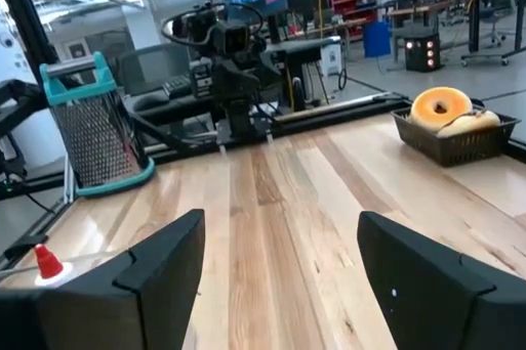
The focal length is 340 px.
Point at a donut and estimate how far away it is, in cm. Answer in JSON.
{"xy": [441, 103], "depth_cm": 51.0}
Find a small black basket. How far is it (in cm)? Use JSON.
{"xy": [475, 145], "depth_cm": 46.7}
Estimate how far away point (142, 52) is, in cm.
198.2
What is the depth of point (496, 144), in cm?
46.9
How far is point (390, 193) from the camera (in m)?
0.45
